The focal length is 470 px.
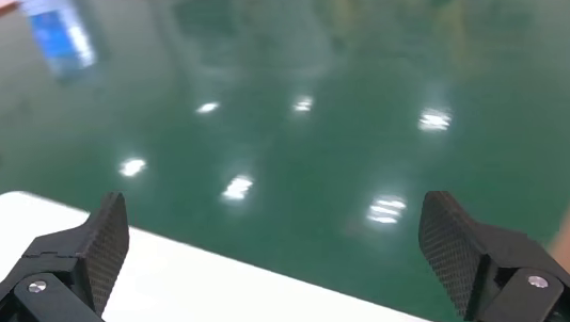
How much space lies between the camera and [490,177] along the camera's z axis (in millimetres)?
1928

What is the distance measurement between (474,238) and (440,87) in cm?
257.7

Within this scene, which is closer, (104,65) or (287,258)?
(287,258)

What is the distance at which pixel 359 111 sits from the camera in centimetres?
252.4

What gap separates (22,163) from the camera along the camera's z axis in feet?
9.040

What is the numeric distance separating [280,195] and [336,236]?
36.6 cm

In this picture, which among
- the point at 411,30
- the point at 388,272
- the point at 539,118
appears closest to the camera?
the point at 388,272

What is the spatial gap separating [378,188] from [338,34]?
1713mm

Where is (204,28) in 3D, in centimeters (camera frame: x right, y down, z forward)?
(-71.5, -116.7, 409.8)

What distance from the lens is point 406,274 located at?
1.621 m

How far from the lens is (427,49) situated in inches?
115.48

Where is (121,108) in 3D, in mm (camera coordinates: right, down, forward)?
(-1130, -363, 3140)

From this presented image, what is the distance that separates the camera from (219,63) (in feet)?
11.182

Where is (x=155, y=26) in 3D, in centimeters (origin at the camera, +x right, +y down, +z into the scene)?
(-124.9, -129.4, 442.8)

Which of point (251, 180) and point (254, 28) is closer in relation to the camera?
point (251, 180)

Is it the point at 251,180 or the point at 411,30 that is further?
the point at 411,30

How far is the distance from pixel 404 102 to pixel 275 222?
102.5 cm

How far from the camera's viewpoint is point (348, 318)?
49.2cm

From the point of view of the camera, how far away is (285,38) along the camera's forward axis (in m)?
3.523

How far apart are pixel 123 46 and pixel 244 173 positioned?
2544mm

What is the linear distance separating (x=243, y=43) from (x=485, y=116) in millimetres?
1990

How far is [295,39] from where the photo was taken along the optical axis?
3484 mm

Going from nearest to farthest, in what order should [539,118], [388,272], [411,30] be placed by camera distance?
[388,272], [539,118], [411,30]
